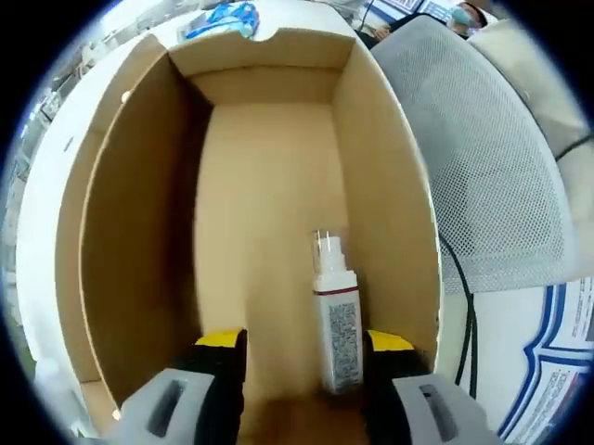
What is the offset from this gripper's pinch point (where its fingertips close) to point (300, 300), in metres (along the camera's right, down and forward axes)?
(-0.002, -0.007, 0.016)

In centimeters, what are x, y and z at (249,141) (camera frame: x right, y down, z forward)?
(-5.0, -8.8, 15.0)

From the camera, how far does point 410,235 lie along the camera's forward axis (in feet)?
0.269

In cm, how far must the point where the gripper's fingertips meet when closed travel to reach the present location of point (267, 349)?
4.1

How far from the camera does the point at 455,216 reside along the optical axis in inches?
6.89

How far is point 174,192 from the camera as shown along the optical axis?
12.5cm

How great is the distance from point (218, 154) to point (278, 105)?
0.081 m

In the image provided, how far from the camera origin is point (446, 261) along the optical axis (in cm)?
17.4

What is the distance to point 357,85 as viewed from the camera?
0.107 metres

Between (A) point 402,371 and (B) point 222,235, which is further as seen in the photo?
(B) point 222,235

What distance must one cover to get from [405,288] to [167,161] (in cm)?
17.9

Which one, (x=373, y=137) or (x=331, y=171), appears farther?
(x=331, y=171)

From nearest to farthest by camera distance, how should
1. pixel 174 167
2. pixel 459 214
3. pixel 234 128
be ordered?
pixel 174 167
pixel 234 128
pixel 459 214

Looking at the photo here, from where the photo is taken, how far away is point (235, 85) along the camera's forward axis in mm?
130

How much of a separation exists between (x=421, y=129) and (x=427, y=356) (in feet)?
0.867

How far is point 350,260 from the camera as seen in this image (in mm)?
152

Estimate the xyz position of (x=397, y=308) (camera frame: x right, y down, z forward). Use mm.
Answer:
(49, 36, 93)

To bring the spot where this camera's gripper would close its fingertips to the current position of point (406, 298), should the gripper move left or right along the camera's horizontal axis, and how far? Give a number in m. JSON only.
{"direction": "right", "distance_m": 0.052}

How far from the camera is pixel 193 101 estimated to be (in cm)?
12.8

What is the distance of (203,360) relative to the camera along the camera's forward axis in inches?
2.70

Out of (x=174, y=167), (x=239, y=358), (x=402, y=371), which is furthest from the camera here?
(x=174, y=167)

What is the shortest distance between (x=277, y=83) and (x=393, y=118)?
124 mm

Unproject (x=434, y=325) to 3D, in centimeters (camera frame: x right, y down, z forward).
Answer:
(5.4, 3.5, 6.4)

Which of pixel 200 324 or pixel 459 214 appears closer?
pixel 200 324

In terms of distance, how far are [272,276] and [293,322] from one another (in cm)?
3.8

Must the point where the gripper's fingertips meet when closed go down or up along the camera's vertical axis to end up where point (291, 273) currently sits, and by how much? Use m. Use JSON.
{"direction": "up", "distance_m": 0.028}

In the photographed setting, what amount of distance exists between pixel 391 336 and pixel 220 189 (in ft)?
0.515
